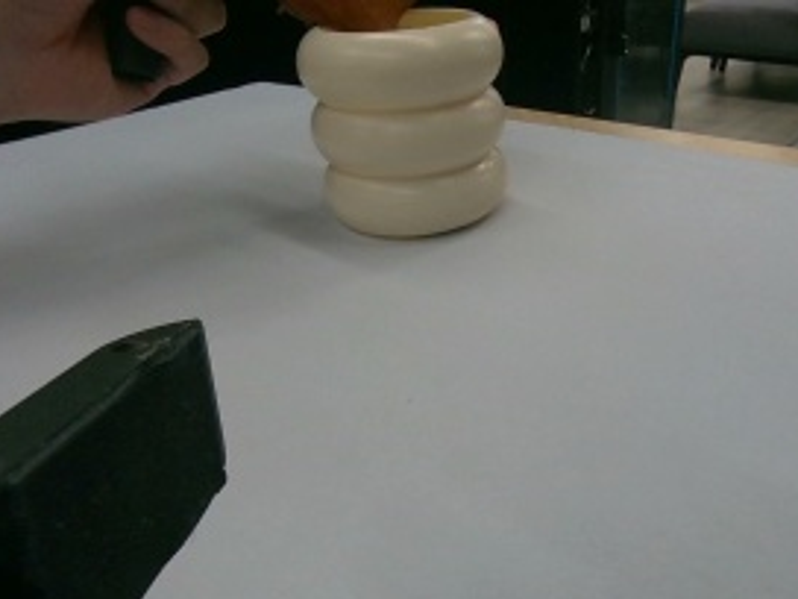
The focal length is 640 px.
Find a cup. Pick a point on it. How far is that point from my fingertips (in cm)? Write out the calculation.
Where the fingertips would meet: at (539, 389), depth ≈ 11.2 cm
Cup: at (409, 124), depth ≈ 30.4 cm
Forward = object depth − fingertip depth = 30.4 − 11.2 = 19.2 cm
Right of the fingertips ≈ -4.7 cm
Down from the fingertips ≈ -11.5 cm
Total distance = √(forward² + right² + down²) = √(19.2² + (-4.7)² + (-11.5)²) = 22.9 cm
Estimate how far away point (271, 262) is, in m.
0.32
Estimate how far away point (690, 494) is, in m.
0.18
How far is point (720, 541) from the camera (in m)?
0.17
